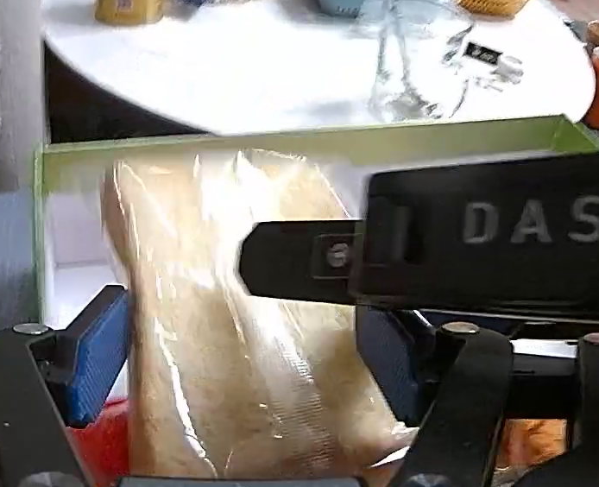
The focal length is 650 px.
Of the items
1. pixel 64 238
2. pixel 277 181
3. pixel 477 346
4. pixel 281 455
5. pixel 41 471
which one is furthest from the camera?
pixel 64 238

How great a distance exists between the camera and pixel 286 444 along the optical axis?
0.474 ft

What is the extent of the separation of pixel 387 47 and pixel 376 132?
321mm

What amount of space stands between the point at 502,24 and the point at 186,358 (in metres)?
0.86

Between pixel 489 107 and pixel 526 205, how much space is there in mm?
641

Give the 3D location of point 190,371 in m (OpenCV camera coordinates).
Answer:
(-0.024, 0.030, 0.145)

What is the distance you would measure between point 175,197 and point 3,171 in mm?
435

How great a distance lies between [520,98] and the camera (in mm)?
704

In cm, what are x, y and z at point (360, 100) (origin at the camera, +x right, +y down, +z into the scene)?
(6.3, -14.4, 64.6)

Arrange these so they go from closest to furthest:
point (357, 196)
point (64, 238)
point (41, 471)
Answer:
point (41, 471)
point (64, 238)
point (357, 196)

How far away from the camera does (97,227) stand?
27.8cm

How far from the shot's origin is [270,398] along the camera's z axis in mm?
148

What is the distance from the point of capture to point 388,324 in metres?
0.12

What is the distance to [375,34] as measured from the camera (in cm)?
76.7

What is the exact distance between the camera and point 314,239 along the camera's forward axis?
0.13m

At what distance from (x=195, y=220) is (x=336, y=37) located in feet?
2.08

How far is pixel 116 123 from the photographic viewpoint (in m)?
0.62

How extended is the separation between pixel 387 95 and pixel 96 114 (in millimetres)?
298

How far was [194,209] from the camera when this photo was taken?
0.17 m

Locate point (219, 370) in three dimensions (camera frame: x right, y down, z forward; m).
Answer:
(-0.018, 0.030, 0.147)

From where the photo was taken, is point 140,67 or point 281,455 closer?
point 281,455

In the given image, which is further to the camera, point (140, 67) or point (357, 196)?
point (140, 67)

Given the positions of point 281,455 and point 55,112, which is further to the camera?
point 55,112
